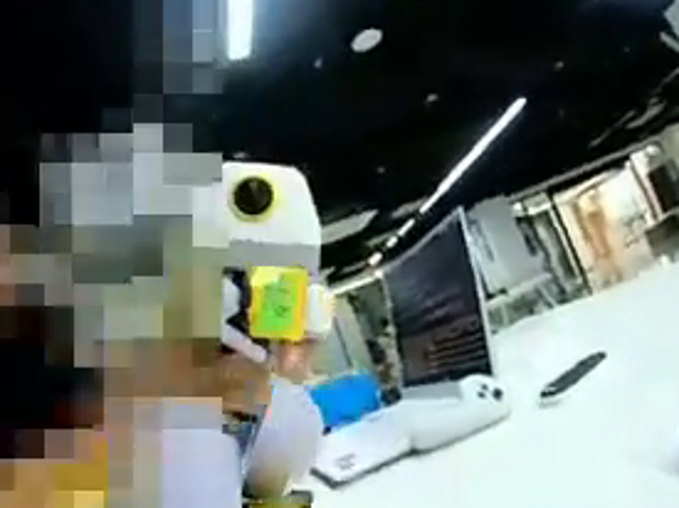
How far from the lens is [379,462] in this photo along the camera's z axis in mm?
589

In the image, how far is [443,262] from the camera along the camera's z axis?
77.3 centimetres

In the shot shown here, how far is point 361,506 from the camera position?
464 millimetres

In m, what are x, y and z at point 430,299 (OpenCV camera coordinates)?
(0.147, 0.071, 0.819)

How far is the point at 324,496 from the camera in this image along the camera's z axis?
0.55 m

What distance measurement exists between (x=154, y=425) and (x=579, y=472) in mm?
340

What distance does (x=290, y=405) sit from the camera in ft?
0.34

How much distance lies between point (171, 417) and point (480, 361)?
627mm

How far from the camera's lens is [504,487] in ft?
1.21

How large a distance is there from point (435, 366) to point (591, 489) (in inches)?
20.61

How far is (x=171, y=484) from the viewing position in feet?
0.28

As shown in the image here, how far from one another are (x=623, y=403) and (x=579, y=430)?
0.05 metres

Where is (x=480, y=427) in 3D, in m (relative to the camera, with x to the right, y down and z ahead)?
(0.172, 0.196, 0.571)

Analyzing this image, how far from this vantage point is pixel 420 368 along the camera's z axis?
86.8 cm

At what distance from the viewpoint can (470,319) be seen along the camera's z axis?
69.7cm

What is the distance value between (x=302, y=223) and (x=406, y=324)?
68.4cm

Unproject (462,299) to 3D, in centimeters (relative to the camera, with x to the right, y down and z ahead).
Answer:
(17.5, 6.2, 71.6)
